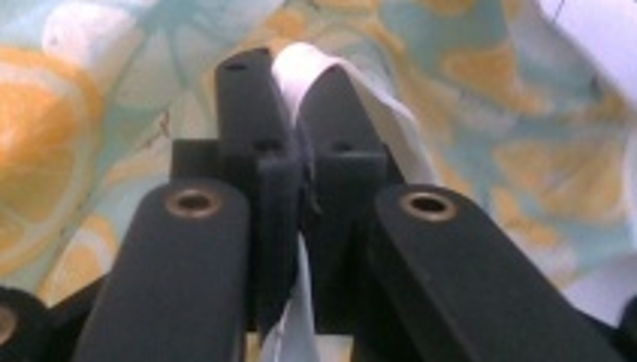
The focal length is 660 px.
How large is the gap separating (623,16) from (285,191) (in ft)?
1.444

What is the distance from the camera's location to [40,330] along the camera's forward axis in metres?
0.059

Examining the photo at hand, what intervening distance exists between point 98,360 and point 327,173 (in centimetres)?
4.3

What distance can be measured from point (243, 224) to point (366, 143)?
25 millimetres

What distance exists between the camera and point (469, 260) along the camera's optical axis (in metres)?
0.072

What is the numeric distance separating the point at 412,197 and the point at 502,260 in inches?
0.60

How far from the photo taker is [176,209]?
7.8 cm

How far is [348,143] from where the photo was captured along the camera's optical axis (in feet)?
0.304

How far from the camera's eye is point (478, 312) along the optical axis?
6.4 cm

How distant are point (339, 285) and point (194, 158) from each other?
0.028m

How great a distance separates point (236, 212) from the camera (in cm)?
7.7

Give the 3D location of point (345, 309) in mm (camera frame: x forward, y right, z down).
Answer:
(92, 3, 18)

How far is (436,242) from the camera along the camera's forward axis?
74 mm

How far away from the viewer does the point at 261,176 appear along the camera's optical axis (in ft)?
0.281

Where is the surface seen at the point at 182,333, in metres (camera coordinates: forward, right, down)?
(0.058, -0.012, 0.014)

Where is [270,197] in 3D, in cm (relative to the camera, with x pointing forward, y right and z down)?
(8.6, -0.7, 0.2)

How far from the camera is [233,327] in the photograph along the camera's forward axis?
6.1cm
